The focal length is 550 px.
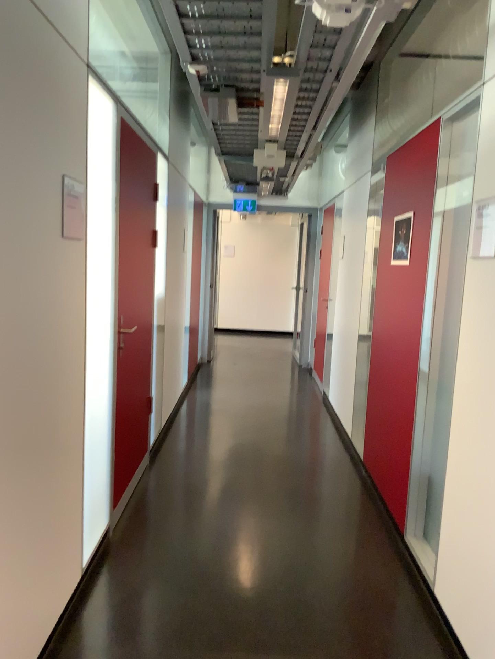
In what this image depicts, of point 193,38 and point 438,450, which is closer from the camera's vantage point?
point 193,38

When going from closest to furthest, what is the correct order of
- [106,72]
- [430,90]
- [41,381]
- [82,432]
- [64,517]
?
[41,381] < [64,517] < [82,432] < [106,72] < [430,90]

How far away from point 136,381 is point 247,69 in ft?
6.13

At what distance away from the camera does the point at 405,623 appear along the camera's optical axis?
2.24 meters

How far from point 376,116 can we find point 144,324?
2.42 metres

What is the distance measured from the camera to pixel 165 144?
15.1ft

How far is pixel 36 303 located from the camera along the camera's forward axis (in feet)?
5.56

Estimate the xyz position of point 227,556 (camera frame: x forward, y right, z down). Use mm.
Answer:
(2680, -106, 1120)

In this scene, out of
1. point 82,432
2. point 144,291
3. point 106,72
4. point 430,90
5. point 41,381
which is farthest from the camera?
point 430,90

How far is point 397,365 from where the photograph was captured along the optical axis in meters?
3.11

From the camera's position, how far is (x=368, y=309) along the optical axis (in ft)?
12.8

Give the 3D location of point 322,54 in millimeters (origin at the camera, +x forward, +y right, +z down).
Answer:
(2230, 300, -1116)

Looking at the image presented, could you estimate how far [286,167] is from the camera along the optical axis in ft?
15.5

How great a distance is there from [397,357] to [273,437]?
5.49 ft

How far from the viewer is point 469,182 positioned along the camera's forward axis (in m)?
2.23

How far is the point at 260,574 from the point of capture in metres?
2.54

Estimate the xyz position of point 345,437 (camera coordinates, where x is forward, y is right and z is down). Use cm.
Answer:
(456, 81, 92)

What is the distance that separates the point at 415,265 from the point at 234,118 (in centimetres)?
138

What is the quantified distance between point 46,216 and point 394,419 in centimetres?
219

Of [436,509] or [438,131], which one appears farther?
[438,131]

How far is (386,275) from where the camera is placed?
3.43 m

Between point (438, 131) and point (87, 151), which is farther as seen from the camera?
point (438, 131)

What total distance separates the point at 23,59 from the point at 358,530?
107 inches
